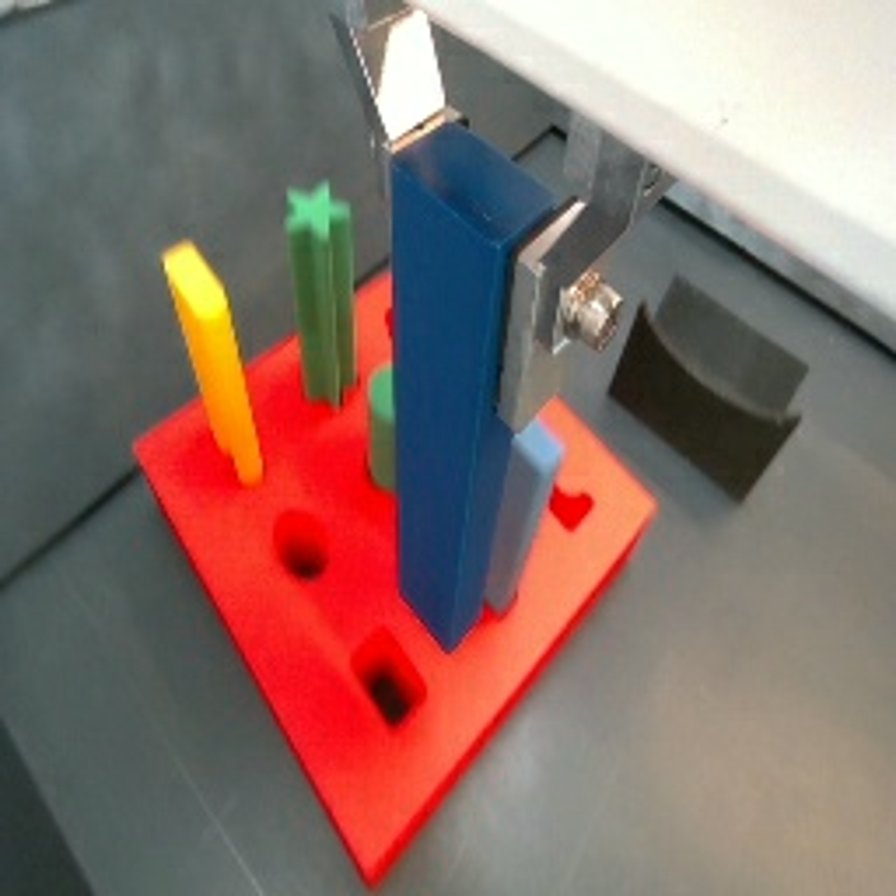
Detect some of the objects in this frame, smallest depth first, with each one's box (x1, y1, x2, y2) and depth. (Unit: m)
- yellow peg: [161, 242, 262, 486], 0.249 m
- green star-shaped peg: [284, 182, 357, 406], 0.279 m
- green cylinder peg: [368, 364, 396, 490], 0.299 m
- red board with holes: [136, 276, 654, 882], 0.353 m
- black curved block: [609, 280, 808, 500], 0.391 m

